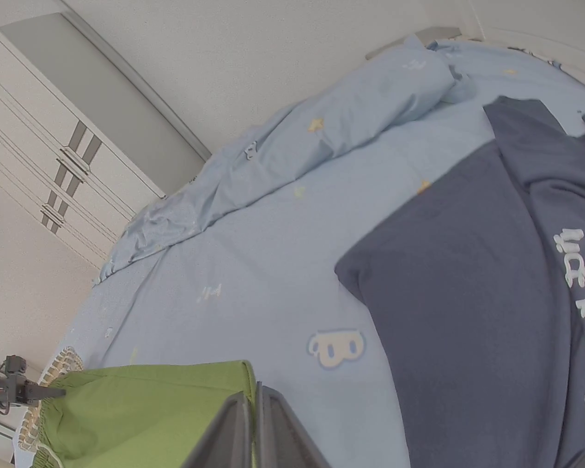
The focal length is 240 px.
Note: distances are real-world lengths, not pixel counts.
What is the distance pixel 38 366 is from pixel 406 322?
132.91 inches

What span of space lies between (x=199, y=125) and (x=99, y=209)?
0.914 meters

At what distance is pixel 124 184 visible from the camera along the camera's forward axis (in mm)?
1196

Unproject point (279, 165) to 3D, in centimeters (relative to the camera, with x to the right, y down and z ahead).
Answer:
(-2.4, -13.6, 47.7)

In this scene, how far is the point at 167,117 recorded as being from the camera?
140.6 cm

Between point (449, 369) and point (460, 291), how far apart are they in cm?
5.8

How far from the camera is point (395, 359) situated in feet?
0.507

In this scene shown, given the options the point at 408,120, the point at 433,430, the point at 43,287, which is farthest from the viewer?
the point at 43,287

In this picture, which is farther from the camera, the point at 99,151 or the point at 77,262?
the point at 77,262

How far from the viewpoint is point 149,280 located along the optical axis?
538 millimetres

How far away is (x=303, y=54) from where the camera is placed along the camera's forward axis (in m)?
1.143

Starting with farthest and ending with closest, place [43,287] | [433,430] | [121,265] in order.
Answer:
1. [43,287]
2. [121,265]
3. [433,430]

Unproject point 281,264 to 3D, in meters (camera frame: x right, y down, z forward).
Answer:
(-0.014, 0.039, 0.308)

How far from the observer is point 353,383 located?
0.160 metres

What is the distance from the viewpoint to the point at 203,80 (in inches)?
49.79

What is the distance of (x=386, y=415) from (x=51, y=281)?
9.400 feet

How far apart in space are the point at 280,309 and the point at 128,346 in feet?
1.166

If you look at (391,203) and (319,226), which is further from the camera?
(319,226)

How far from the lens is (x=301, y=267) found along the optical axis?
282 millimetres

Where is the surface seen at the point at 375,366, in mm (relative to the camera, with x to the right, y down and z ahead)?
(66, 96, 161)

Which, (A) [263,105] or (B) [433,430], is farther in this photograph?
(A) [263,105]

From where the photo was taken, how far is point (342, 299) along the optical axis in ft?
0.727

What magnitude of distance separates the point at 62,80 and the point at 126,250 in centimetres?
106.2
